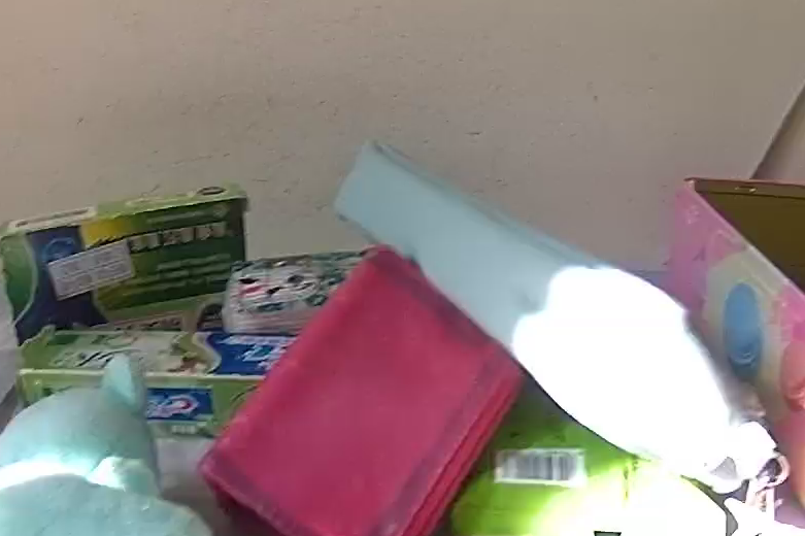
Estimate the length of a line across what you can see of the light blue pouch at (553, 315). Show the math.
Physical span ≈ 3.7 cm
Endpoints: (516, 359), (601, 262)
Span in pixels = √((601 − 516)² + (359 − 262)²) = 129 px
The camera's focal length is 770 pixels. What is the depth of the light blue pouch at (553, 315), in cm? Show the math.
Distance from the camera = focal length × physical span / span in pixels = 770 × 3.7 / 129 = 22.1 cm
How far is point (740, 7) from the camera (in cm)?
42.4
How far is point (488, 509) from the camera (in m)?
0.261
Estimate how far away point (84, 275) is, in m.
0.314
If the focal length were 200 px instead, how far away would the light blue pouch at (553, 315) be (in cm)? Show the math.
Distance from the camera = focal length × physical span / span in pixels = 200 × 3.7 / 129 = 5.7 cm
